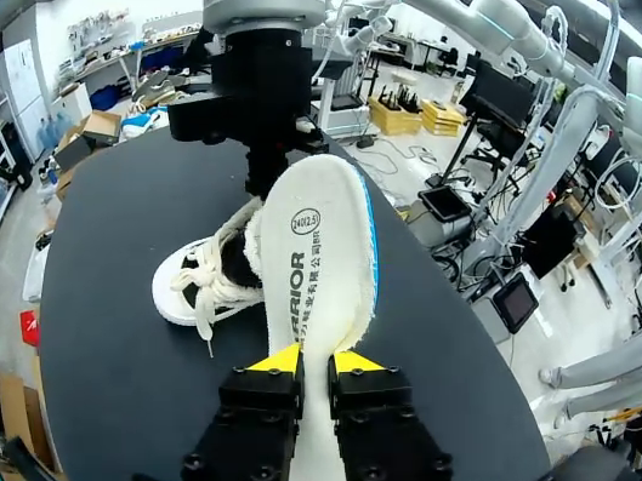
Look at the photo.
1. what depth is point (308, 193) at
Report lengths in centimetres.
12.0 centimetres.
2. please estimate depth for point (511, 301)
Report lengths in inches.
32.8 inches.
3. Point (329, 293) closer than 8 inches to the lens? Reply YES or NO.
YES.
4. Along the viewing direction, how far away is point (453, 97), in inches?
124.5 inches.
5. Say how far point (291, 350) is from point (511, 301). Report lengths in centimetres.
110.9 centimetres.
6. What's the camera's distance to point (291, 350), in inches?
4.0 inches.
